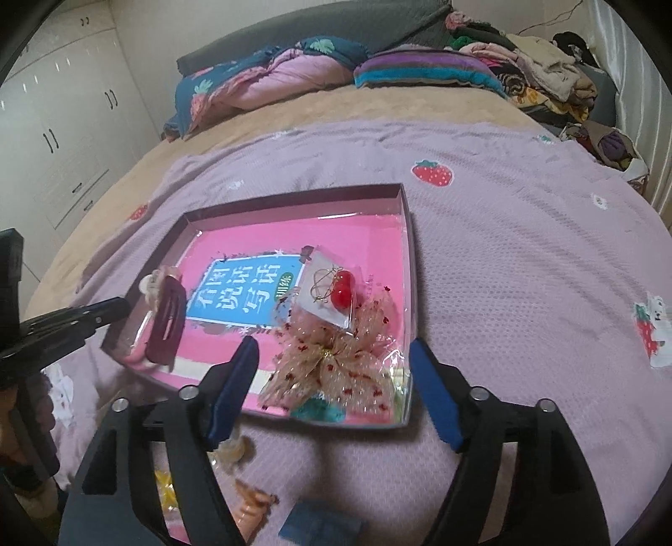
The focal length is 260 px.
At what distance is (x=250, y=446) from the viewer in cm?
14.6

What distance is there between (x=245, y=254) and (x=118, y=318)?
15.9cm

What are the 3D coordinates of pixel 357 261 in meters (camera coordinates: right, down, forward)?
(0.022, -0.014, 0.240)

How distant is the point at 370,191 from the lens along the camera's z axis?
0.26m

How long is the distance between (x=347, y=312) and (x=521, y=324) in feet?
0.45

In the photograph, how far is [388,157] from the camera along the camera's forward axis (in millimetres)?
359

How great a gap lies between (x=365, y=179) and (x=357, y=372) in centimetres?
26.1

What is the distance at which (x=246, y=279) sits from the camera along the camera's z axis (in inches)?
9.82

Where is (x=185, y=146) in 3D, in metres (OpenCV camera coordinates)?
(-0.656, -0.575, 0.901)

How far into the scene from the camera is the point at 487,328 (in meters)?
0.17

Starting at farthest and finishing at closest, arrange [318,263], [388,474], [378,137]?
1. [378,137]
2. [318,263]
3. [388,474]

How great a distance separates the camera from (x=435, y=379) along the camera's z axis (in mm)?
84

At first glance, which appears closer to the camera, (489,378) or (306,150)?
(489,378)

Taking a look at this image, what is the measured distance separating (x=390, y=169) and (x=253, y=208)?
193 mm

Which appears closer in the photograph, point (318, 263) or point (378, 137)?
point (318, 263)

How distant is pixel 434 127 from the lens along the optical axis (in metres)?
0.42

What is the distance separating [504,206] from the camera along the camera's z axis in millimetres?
242

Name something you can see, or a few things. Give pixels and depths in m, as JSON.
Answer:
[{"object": "maroon clip", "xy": [167, 328], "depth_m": 0.212}, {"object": "tray", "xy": [357, 245], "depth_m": 0.254}, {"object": "sheer bow hair clip", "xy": [331, 370], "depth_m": 0.147}]
